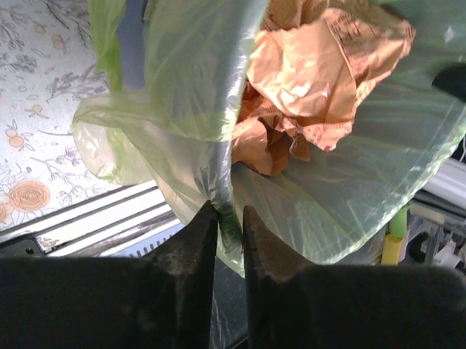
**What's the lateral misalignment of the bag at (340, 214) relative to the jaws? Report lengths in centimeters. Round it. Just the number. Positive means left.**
-9

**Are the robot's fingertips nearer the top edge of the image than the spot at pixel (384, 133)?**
no

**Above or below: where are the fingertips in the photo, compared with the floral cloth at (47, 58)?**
below

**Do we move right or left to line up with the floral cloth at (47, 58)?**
left

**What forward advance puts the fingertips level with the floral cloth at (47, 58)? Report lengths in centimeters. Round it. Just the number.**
21

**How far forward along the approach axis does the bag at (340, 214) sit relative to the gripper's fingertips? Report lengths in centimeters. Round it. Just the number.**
4

